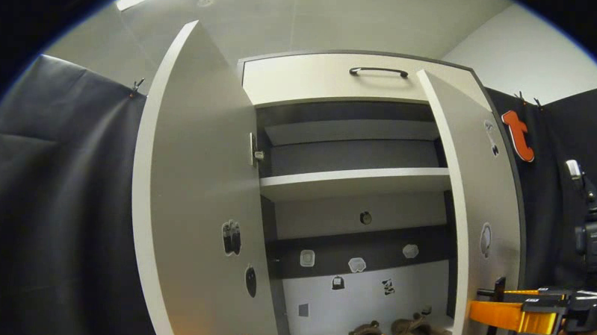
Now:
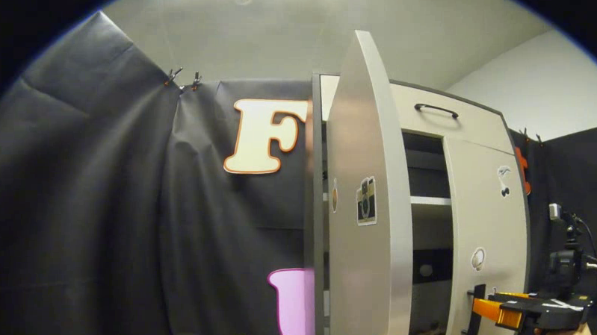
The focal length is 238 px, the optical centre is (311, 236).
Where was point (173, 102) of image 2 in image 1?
[139, 110]
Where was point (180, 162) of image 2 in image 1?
hidden
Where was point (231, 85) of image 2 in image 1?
hidden
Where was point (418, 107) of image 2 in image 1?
[354, 71]
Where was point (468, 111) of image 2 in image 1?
[424, 69]
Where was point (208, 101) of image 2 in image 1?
hidden
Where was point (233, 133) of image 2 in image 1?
hidden
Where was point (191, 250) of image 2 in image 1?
hidden
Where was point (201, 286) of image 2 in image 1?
hidden
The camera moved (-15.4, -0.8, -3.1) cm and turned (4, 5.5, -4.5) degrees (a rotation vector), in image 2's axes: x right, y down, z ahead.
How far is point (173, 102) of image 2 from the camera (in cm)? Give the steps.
In image 1: (139, 110)
Lens distortion: too large to triangulate
Estimated depth ≈ 58.7 cm
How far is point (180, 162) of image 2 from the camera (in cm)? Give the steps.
In image 1: hidden, so can't triangulate
Estimated depth ≈ 60.5 cm
